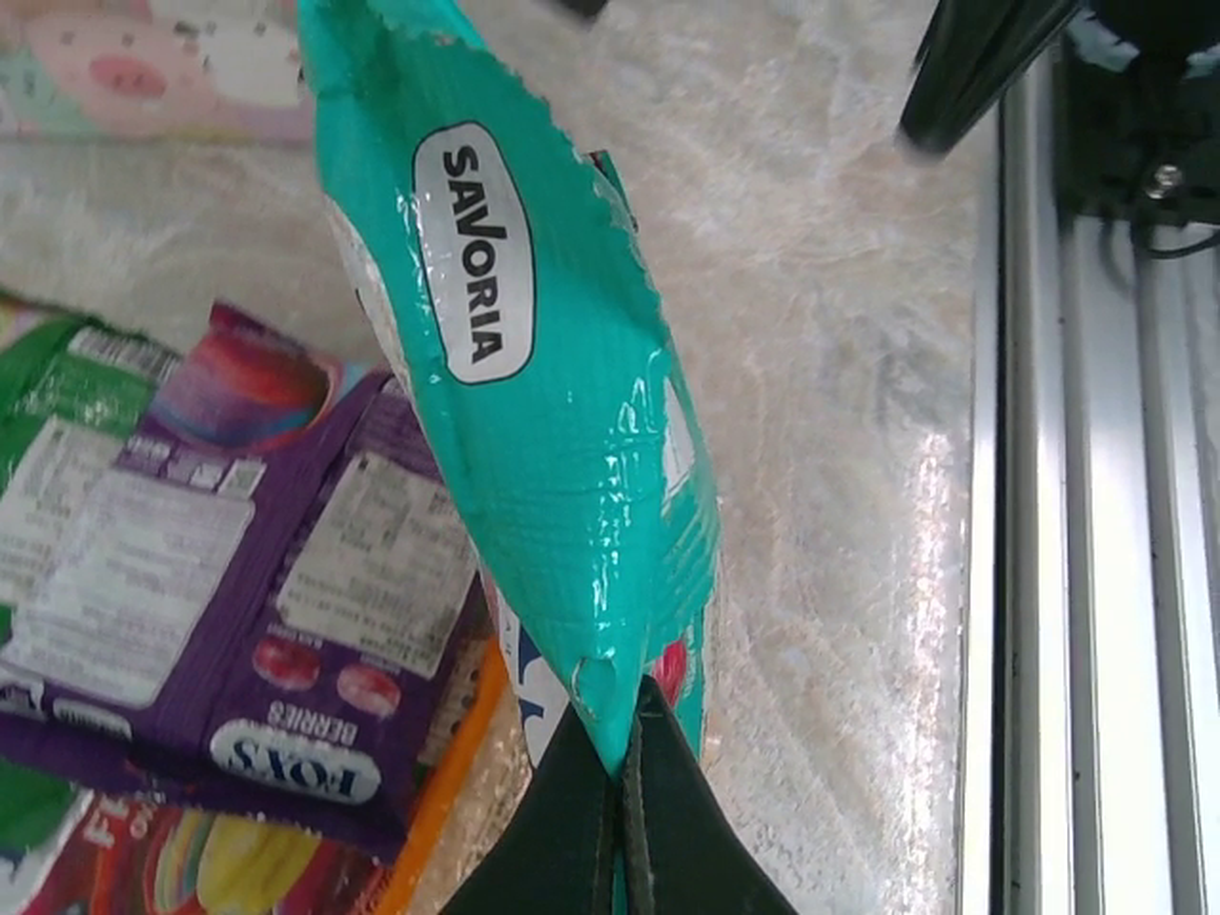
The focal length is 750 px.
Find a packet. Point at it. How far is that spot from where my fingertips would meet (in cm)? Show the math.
Where the fingertips would meet: at (618, 718), depth ≈ 9.6 cm
Packet: at (517, 422), depth ≈ 7.8 cm
Ahead = object depth - fingertip depth = 7.8 - 9.6 = -1.8 cm
Right of the fingertips ≈ -1.1 cm
Down from the fingertips ≈ -3.7 cm
Straight-line distance = sqrt(ahead^2 + right^2 + down^2) = sqrt((-1.8)^2 + (-1.1)^2 + (-3.7)^2) = 4.3 cm
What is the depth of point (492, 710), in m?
0.226
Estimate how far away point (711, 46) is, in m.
0.340
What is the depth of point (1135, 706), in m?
0.241
